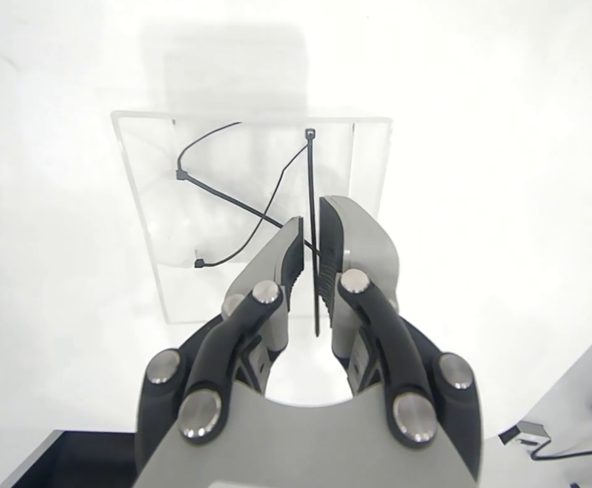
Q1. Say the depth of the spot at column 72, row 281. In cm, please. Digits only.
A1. 17.6

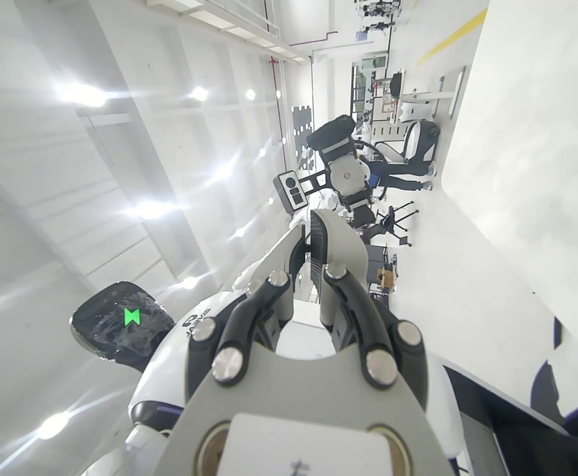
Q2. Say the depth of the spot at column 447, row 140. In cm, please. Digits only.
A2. 235.8

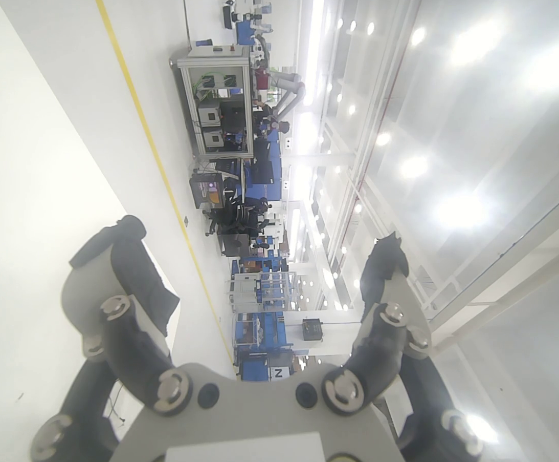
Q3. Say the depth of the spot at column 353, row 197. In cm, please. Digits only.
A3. 643.2

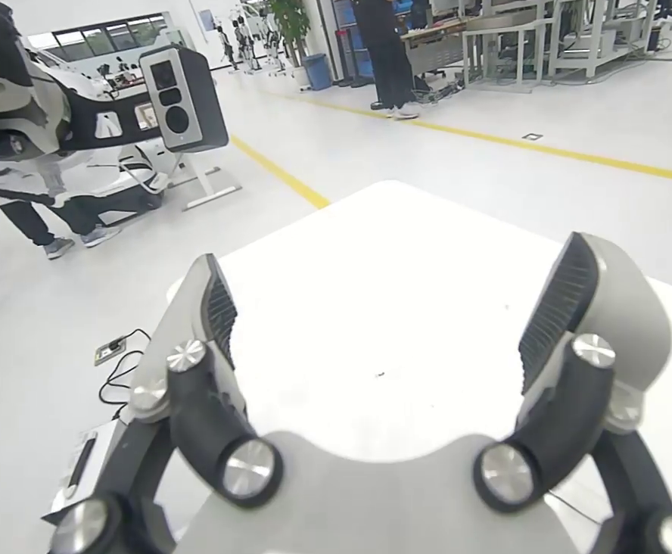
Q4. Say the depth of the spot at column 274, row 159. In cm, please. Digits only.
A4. 335.8

